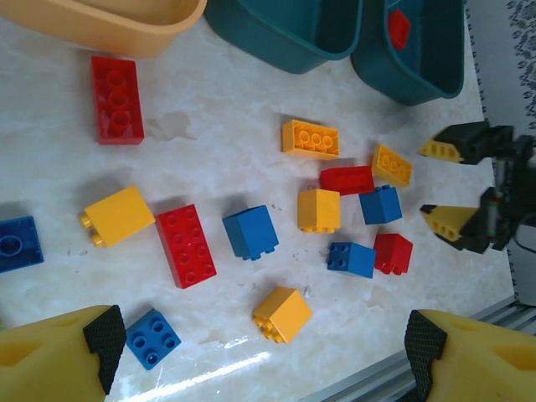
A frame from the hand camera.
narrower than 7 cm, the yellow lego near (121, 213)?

Yes

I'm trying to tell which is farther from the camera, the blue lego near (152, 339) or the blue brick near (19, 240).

The blue lego

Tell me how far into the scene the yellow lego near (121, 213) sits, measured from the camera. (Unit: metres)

0.235 m

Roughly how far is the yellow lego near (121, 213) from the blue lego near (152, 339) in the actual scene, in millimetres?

97 mm

